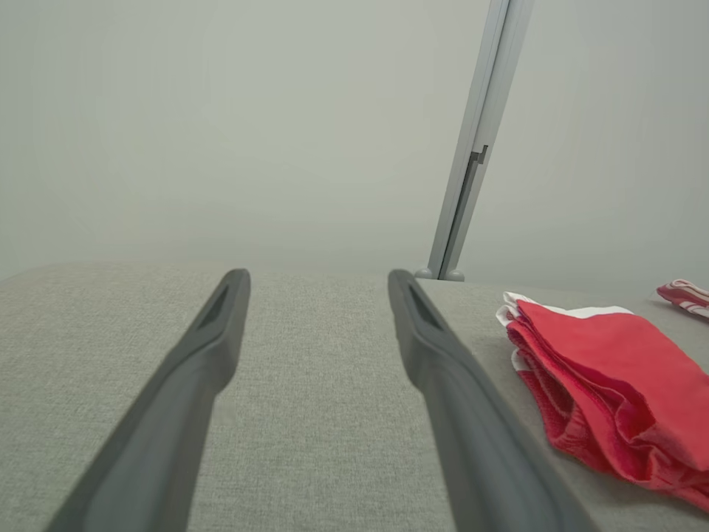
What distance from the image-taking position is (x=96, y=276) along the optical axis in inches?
15.73

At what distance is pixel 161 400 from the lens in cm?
6.3

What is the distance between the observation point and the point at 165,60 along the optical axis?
1.886ft

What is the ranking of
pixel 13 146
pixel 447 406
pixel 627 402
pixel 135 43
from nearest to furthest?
pixel 447 406 → pixel 627 402 → pixel 135 43 → pixel 13 146

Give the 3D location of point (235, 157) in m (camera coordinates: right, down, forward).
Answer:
(-0.220, -0.203, 0.655)

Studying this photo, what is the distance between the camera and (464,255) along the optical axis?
0.784 meters

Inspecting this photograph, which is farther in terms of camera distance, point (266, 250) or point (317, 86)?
point (266, 250)

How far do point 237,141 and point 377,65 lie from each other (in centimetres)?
27.9

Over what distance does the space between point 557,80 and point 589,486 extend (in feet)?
2.123

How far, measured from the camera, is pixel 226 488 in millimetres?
201

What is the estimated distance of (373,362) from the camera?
0.306 m

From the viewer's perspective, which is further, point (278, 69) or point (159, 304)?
point (278, 69)

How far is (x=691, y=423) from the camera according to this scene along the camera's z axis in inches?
8.64

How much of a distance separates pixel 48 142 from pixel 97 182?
4.29 inches

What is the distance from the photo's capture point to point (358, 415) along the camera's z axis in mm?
256

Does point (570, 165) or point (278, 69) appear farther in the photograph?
point (570, 165)

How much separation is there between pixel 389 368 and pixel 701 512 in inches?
8.33

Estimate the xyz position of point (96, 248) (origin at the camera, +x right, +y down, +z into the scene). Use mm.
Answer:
(-544, -36, 720)

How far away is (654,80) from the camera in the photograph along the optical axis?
64.2cm

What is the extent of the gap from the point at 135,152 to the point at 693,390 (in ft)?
2.644

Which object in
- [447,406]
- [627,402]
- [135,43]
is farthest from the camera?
[135,43]

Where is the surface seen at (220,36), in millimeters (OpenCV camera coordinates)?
(-220, -379, 566)

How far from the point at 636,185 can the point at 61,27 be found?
1.085 m
